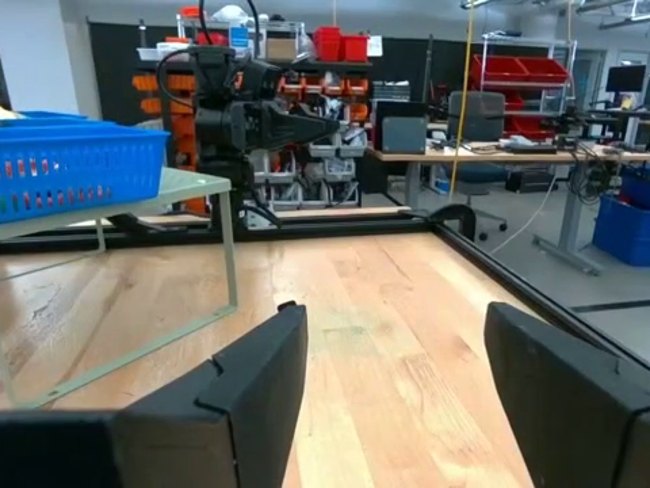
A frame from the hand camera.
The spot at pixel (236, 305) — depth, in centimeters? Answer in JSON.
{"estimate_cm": 51.9}

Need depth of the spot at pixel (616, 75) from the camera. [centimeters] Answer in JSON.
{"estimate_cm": 463.2}

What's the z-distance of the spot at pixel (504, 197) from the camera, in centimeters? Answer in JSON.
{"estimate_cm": 444.4}

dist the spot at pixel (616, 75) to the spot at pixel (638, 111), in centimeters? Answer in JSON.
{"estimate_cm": 52.1}

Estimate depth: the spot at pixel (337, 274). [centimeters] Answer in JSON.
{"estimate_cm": 61.5}

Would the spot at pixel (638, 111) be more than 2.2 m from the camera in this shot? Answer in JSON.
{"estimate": true}

